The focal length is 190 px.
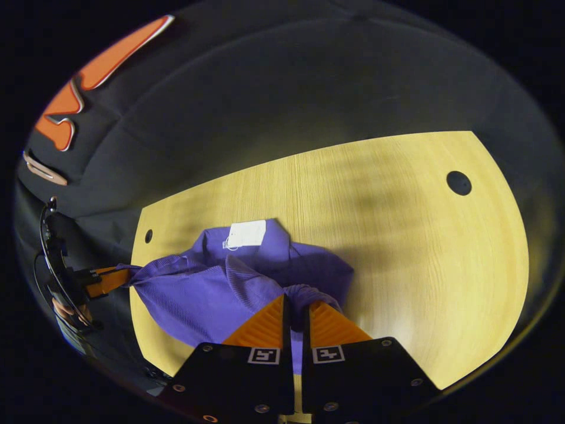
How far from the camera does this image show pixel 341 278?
0.242 metres

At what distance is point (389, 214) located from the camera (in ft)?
0.866

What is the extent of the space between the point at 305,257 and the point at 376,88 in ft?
1.014

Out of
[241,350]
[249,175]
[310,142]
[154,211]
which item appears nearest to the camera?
[241,350]

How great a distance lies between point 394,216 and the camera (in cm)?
25.9

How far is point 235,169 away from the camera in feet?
1.431

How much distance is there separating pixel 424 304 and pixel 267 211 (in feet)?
1.073

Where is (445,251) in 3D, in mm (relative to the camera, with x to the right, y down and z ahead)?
(241, 65, 196)

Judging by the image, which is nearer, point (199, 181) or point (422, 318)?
point (422, 318)

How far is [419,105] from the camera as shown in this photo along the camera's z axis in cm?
20.3

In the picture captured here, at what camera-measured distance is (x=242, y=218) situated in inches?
15.03

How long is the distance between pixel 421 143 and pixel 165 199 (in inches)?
29.56

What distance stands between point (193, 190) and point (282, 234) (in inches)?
13.47

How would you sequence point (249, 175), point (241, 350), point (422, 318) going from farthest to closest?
1. point (249, 175)
2. point (422, 318)
3. point (241, 350)

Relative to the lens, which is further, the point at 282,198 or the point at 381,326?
the point at 282,198

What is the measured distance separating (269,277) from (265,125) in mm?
279

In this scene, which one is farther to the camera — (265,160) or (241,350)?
(265,160)

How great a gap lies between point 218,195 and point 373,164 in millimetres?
359

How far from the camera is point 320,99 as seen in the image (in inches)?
8.72

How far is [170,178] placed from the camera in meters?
0.424

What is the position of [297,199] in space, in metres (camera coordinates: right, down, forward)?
(0.028, -0.025, 0.346)

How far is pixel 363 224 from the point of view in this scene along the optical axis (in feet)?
0.901

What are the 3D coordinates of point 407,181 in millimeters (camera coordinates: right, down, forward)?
(216, -63, 272)
